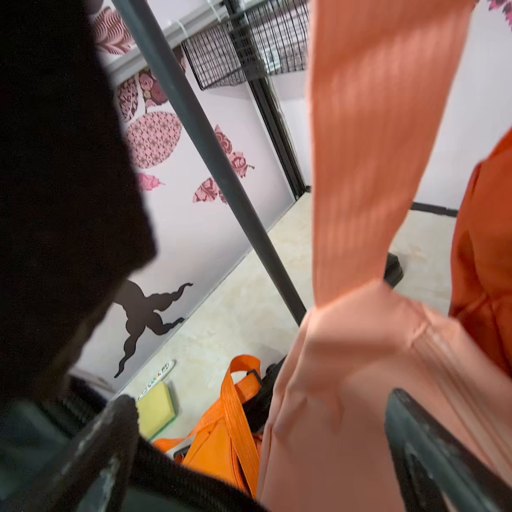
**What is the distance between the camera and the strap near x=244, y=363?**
Looks like 445 millimeters.

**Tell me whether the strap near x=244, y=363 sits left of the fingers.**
Yes.

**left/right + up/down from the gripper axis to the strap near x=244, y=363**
You'd move 29 millimeters to the left and 263 millimeters down.

